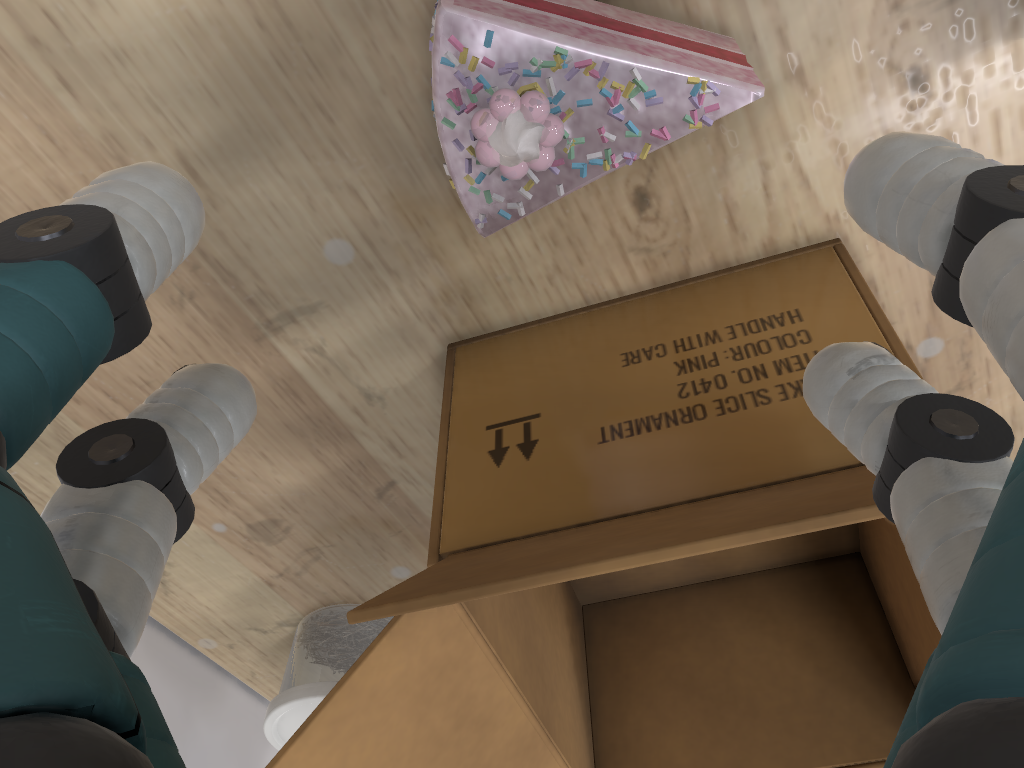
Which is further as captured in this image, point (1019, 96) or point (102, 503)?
point (1019, 96)

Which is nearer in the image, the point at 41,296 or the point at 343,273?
the point at 41,296

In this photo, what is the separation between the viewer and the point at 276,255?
31.3cm

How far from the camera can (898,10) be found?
10.03 inches

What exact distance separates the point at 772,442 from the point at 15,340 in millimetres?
208

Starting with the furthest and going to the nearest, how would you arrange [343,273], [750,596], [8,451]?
[750,596]
[343,273]
[8,451]

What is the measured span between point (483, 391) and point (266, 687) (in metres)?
0.326

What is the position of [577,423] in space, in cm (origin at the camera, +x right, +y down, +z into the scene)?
(2.3, 1.4, 28.0)

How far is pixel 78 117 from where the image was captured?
277 mm

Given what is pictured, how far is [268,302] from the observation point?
0.327 m

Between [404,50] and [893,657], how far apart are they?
34.1cm

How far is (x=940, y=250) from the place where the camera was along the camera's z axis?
0.106m

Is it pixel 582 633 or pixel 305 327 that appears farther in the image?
pixel 582 633

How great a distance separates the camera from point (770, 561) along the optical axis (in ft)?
1.421

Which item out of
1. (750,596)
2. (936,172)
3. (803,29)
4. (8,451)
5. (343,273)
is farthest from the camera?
(750,596)

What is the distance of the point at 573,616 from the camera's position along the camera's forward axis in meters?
0.431

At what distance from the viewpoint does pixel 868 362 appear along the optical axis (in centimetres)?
13.4

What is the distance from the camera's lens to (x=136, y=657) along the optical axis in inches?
18.09

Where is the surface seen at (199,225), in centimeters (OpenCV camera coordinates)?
(-4.7, -2.4, 12.3)

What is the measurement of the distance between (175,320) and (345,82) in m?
0.128

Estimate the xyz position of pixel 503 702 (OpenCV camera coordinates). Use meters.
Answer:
(-0.003, 0.117, 0.297)

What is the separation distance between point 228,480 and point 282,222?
151mm

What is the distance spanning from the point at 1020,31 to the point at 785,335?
11.9 cm
